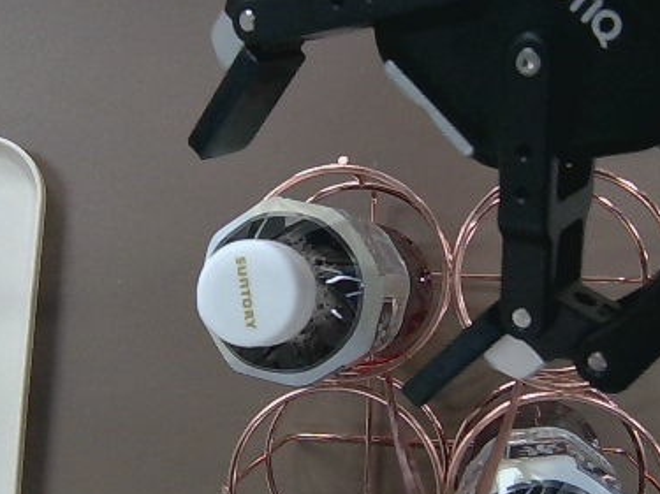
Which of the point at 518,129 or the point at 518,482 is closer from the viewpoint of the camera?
the point at 518,129

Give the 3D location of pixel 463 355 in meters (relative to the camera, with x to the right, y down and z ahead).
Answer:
(0.031, 0.025, 0.190)

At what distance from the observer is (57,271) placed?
45.8 centimetres

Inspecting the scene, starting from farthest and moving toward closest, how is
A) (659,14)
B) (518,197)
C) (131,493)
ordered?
(131,493)
(518,197)
(659,14)

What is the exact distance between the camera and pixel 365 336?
0.840 ft

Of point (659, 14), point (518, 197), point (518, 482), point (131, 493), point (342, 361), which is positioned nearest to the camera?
point (659, 14)

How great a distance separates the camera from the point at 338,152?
448 millimetres

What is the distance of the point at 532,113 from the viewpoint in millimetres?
154

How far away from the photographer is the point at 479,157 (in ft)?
0.544

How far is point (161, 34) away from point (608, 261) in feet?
0.900

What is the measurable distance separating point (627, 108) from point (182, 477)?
0.356 m

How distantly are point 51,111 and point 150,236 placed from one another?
91mm

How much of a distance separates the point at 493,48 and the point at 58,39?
0.371 meters

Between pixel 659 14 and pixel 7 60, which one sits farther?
pixel 7 60

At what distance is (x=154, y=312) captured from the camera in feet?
1.479

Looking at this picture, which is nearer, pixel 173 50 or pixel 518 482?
pixel 518 482

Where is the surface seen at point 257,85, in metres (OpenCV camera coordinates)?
(-0.017, -0.038, 0.192)

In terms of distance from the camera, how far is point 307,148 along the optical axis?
0.450m

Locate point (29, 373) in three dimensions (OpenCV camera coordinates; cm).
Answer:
(-16.4, 6.9, 45.2)

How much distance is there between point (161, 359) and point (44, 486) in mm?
94

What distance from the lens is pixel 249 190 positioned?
451 mm

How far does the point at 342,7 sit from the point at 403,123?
0.931ft

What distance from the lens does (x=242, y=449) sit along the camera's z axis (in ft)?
1.436
